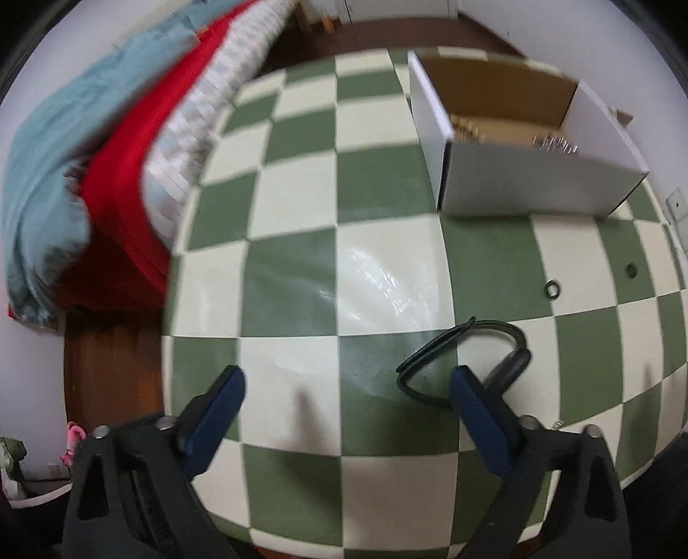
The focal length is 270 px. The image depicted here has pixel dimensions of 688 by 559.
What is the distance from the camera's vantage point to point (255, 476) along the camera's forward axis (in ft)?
0.490

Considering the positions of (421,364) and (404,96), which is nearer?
(421,364)

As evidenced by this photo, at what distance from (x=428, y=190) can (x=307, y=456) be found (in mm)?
207

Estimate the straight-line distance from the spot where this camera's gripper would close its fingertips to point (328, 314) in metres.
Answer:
0.048

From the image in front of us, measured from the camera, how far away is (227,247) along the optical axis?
0.674 ft

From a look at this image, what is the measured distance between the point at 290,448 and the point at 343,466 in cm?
3.7

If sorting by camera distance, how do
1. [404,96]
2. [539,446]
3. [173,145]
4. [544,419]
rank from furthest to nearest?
[173,145] > [404,96] > [544,419] > [539,446]

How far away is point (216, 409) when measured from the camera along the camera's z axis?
0.080 metres

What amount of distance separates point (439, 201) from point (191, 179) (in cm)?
29.2

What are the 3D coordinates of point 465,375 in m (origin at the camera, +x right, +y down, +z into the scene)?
(0.048, 0.034, 0.095)

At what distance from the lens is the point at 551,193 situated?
5.27 inches

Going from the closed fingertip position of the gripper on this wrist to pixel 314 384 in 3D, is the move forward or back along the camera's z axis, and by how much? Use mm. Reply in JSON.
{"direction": "forward", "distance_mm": 31}

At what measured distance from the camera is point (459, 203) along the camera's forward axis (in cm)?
16.0

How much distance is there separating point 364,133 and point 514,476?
0.256m

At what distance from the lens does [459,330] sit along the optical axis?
14.4 centimetres

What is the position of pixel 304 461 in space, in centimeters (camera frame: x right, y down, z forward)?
(-2.7, 11.2, 14.8)

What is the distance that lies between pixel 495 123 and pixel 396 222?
0.159 m

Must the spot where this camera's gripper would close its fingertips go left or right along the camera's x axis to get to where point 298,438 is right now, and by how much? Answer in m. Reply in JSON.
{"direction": "left", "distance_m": 0.031}

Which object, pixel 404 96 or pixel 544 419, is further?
pixel 404 96

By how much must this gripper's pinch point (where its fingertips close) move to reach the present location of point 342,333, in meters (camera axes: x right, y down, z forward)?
(-0.002, -0.008, 0.036)

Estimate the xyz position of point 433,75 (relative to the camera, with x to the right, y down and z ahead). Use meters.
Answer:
(0.073, -0.183, 0.157)

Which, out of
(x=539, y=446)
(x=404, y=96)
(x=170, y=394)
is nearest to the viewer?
(x=539, y=446)

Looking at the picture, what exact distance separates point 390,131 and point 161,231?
30.6 cm

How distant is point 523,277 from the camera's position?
0.150 meters

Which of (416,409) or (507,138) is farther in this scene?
(507,138)

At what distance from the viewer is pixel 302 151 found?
8.63 inches

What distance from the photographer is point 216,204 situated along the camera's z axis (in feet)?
0.734
